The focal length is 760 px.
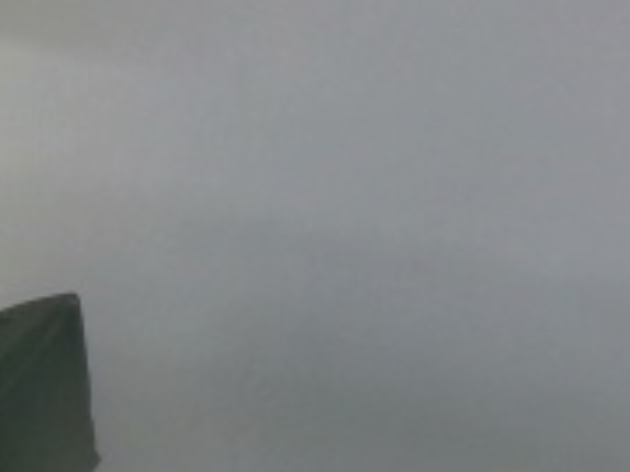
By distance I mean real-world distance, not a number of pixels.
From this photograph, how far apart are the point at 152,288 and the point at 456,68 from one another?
0.399 feet

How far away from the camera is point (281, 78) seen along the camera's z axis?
0.799 ft

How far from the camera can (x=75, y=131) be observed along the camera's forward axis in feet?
0.814

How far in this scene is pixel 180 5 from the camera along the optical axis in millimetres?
242

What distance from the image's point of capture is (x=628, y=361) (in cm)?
25.2

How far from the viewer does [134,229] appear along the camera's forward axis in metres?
0.251

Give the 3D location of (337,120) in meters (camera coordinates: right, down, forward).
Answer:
(0.008, -0.036, 0.245)

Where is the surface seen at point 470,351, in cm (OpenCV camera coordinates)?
(5.3, 3.9, 25.4)

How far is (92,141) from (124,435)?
100 millimetres

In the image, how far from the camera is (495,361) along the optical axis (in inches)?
10.00

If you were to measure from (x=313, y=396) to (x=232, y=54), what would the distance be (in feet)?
0.378

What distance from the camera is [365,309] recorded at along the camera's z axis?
25.3 centimetres

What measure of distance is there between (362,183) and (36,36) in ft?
0.366

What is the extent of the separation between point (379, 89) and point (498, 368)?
10.1cm

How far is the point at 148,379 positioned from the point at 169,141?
0.080 metres

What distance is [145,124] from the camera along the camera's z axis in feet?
0.810

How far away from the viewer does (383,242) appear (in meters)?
0.250

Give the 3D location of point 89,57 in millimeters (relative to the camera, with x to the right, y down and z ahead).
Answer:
(-70, -56, 245)
